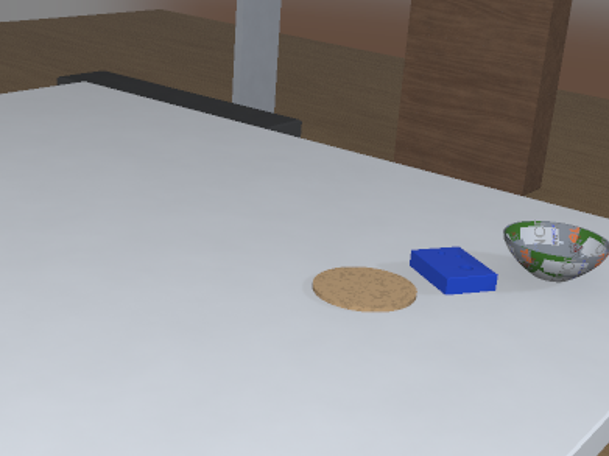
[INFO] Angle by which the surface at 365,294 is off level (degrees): 0 degrees
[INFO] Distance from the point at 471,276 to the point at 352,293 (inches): 4.1 inches
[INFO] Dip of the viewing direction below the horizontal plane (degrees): 19 degrees
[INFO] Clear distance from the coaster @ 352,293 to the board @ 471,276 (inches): 0.8 inches
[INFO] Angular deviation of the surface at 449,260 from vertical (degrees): 90 degrees
